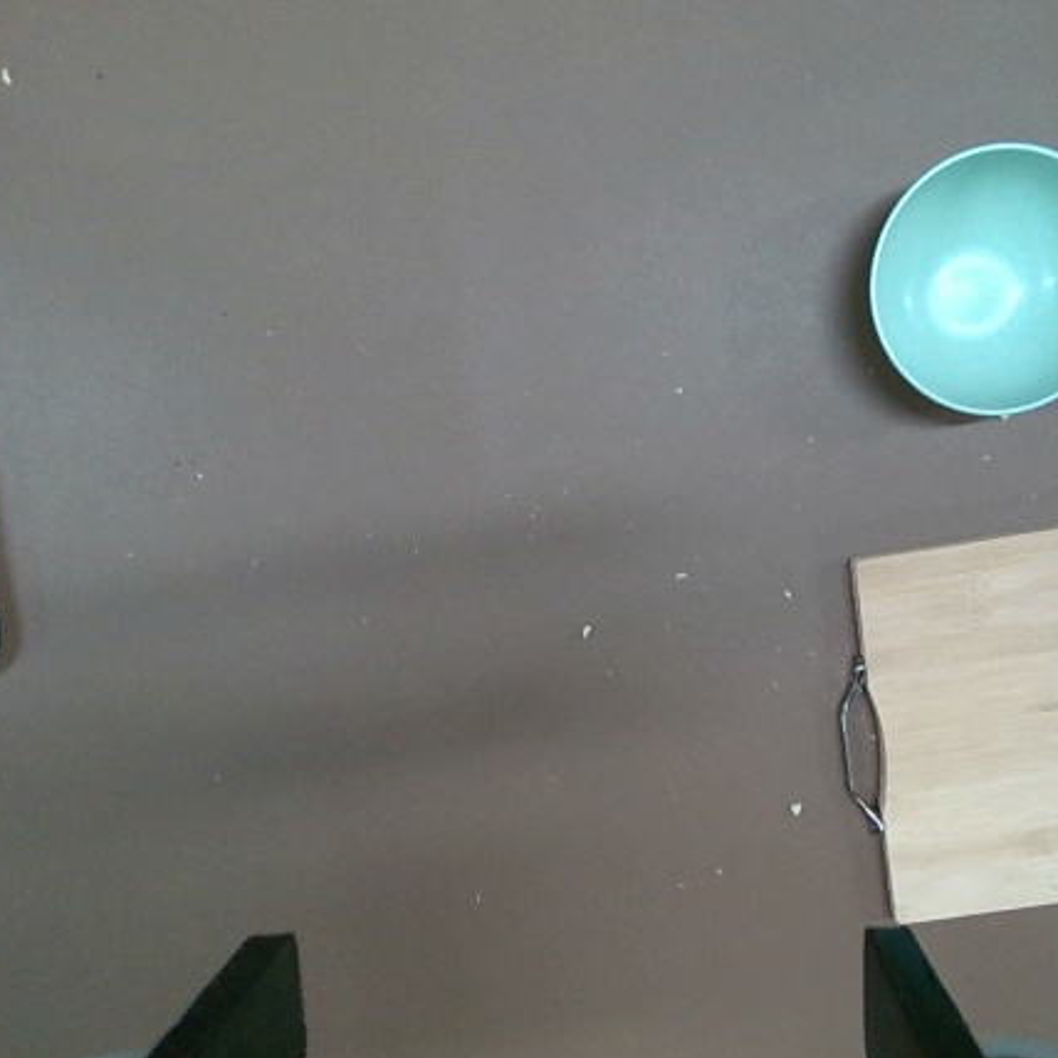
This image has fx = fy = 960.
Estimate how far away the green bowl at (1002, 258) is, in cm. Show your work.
Real size: about 13.5 cm
Edge pixels: (1001, 144), (1001, 414)
Size in pixels = 414 - 144 = 270 px
Depth = focal length * real size / size in pixels = 960 * 13.5 / 270 = 48.0 cm
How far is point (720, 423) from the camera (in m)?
0.554
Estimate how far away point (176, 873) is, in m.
0.616
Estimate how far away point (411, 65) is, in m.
0.518
